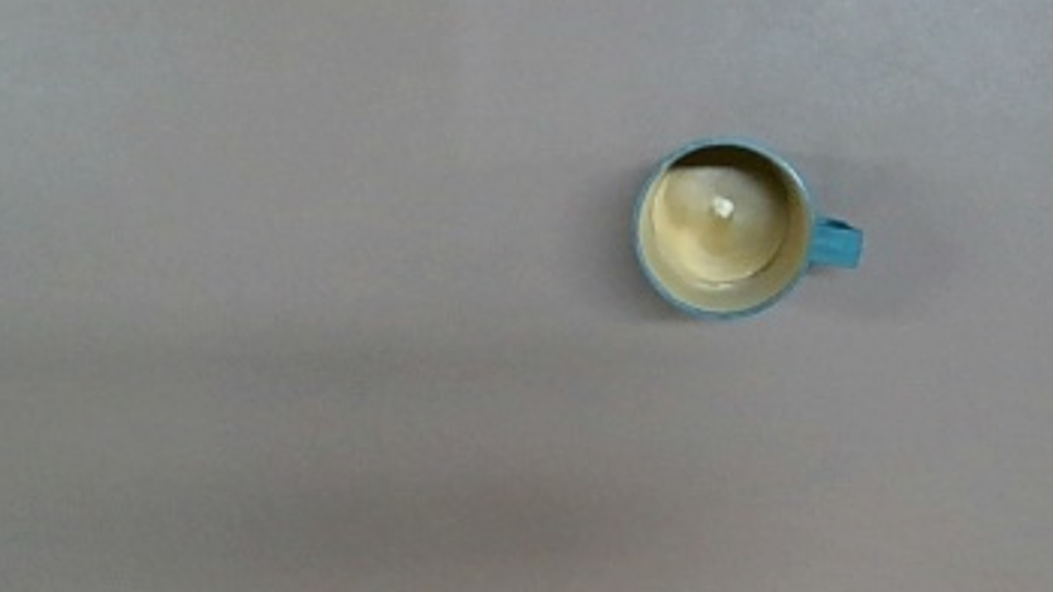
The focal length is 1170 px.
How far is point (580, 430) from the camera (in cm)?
64.8
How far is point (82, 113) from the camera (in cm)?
62.5
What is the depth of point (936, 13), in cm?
59.4
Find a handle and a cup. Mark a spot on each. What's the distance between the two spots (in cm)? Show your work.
Handle: pixel (837, 240), depth ~ 60.0 cm
Cup: pixel (731, 231), depth ~ 61.9 cm
Difference across the image ~ 5.4 cm
Depth difference = 61.9 - 60.0 = 1.9 cm
Straight-line distance = sqrt(difference across the image**2 + depth difference**2) = sqrt(5.4**2 + 1.9**2) = 5.7 cm
